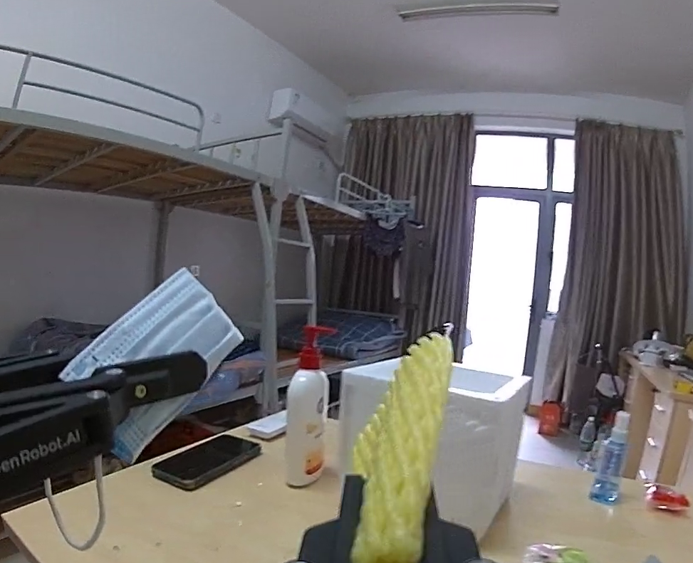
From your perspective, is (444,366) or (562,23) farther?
(562,23)

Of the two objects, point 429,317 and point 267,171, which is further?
point 429,317

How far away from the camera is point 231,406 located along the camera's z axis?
8.512ft

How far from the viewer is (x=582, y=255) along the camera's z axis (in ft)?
10.97

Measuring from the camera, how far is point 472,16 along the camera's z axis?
9.242 feet

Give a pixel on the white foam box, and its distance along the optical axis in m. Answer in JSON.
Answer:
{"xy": [458, 447], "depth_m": 0.372}

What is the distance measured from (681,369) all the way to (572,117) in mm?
2536

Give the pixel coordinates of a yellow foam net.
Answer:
(401,454)

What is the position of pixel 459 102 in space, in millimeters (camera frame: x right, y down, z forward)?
(1056, -1841, 4019)

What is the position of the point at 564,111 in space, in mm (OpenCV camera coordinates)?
(1953, -1709, 3535)

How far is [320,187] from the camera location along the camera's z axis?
4.30 metres

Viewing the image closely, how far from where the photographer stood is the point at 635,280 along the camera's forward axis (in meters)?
3.10

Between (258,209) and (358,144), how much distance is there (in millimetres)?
2704

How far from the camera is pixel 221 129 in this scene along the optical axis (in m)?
3.10

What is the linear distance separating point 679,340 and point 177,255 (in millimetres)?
3947

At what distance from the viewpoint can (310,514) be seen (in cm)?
42.5

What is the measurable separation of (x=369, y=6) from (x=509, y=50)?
1203 mm

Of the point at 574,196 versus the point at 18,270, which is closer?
the point at 18,270

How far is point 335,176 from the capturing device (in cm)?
448.3
